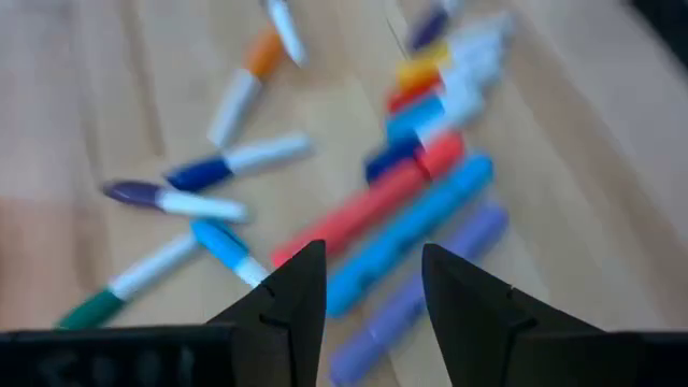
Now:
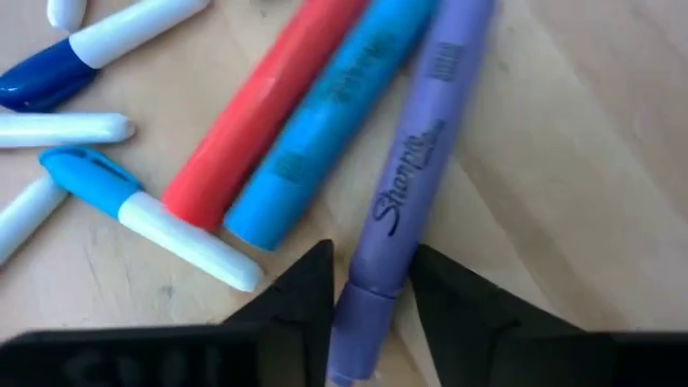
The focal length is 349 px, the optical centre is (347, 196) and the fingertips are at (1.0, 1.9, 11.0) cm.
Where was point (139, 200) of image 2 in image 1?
[248, 261]
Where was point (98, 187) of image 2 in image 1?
[224, 249]
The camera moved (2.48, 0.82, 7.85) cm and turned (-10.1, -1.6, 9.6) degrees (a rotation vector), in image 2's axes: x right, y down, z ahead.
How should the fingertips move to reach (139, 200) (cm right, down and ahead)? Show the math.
Same point in image 1: (248, 261)
Lens distortion: small
With the camera's turn undone = (248, 261) rotated by (10.1, 1.6, -9.6) degrees = (267, 213)
Disparity in x = 267 - 139 = 128 px
Pixels from centre = 267 - 347 = -80 px
Depth = (focal length * move right - pixels from centre * move ahead) / disparity = (349 * 2.48 - (-80) * 7.85) / 128 = (865.52 - (-628)) / 128 = 1493.52 / 128 = 11.7 cm
Right of the camera = (x - centre x) * depth / focal length = (139 - 347) * 11.7 / 349 = -7.0 cm
Down from the camera = (y - centre y) * depth / focal length = (200 - 196) * 11.7 / 349 = 0.1 cm
Offset = (right, down, depth) - fingertips = (-7.0, 0.1, 11.7) - (1.0, 1.9, 11.0) = (-8.0, -1.8, 0.7) cm
Between the fingers? no
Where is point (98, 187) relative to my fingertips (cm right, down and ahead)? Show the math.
Same point in image 1: (224, 249)
Lens distortion: small
With the camera's turn undone = (224, 249) rotated by (10.1, 1.6, -9.6) degrees = (242, 206)
Disparity in x = 242 - 98 = 144 px
Pixels from centre = 242 - 347 = -105 px
Depth = (focal length * move right - pixels from centre * move ahead) / disparity = (349 * 2.48 - (-105) * 7.85) / 144 = (865.52 - (-824.25)) / 144 = 1689.77 / 144 = 11.7 cm
Right of the camera = (x - centre x) * depth / focal length = (98 - 347) * 11.7 / 349 = -8.3 cm
Down from the camera = (y - centre y) * depth / focal length = (187 - 196) * 11.7 / 349 = -0.3 cm
Offset = (right, down, depth) - fingertips = (-8.3, -0.3, 11.7) - (1.0, 1.9, 11.0) = (-9.3, -2.2, 0.7) cm
Between the fingers? no
